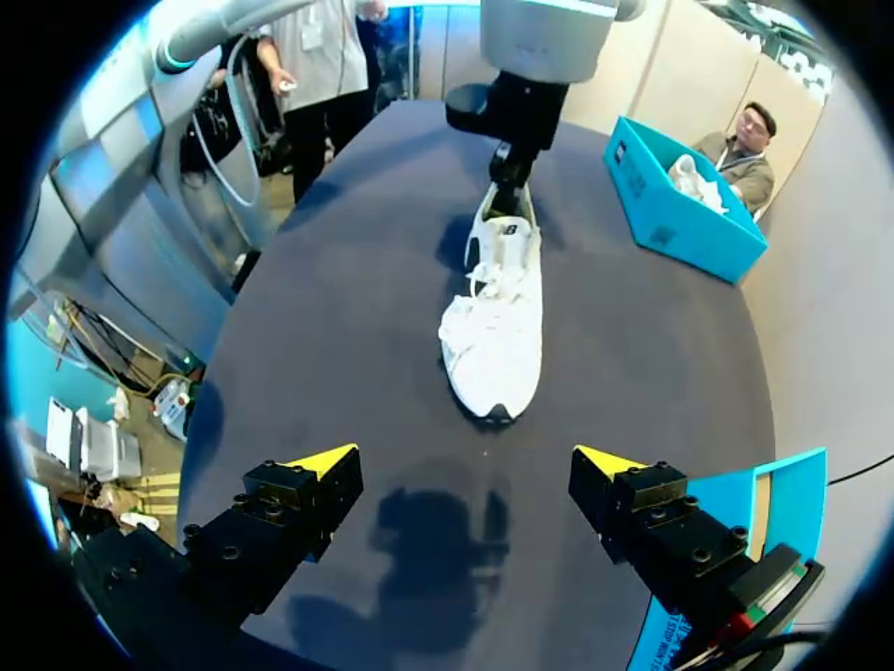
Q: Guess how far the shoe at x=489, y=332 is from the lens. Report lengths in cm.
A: Roughly 27.5 cm.
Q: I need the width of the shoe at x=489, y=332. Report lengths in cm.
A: Roughly 10.1 cm.
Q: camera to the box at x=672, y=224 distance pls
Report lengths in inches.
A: Roughly 15.3 in.
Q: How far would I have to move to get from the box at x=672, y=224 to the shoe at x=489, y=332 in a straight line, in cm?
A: Roughly 40.7 cm.
